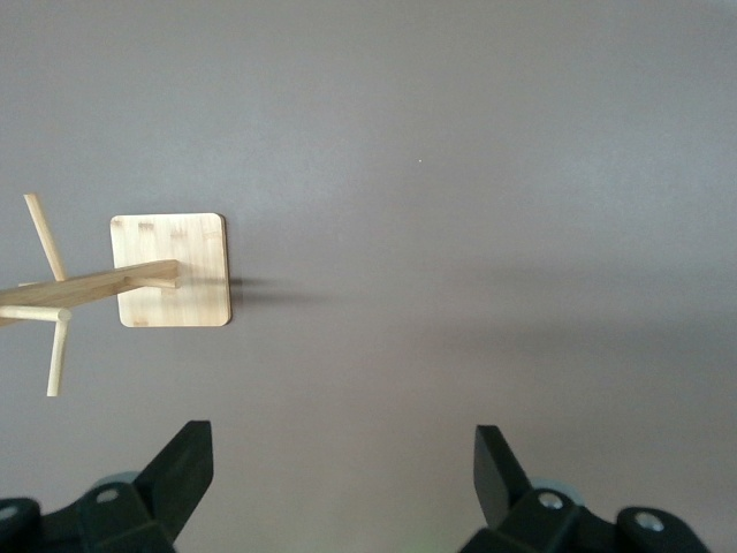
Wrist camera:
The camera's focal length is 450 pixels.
Is it more than 11 inches from the camera to the surface at (121, 61)?
1: Yes
2: No
1: Yes

Is it more than 50 inches from the camera to the surface at (714, 400)?
1: Yes
2: No
2: No

Is it more than 20 inches from the camera to the surface at (217, 447)?
1: No
2: Yes
2: Yes

Is it more than 10 inches from the camera to the surface at (44, 97)?
1: Yes
2: No
1: Yes

Is it more than 10 inches from the camera to the surface at (491, 122)?
1: No
2: Yes
2: Yes

Is it more than 40 inches from the camera to the surface at (70, 340)?
1: Yes
2: No
2: No

Judging from the image, how far is the surface at (714, 400) from the surface at (121, 61)?
1: 24.2 inches
2: 58.1 inches
3: 37.5 inches
3: 37.5 inches

How far does the surface at (70, 340) sit from the surface at (210, 327)?
1: 5.6 inches
2: 3.8 inches
3: 8.4 inches
4: 2.5 inches
3: 8.4 inches

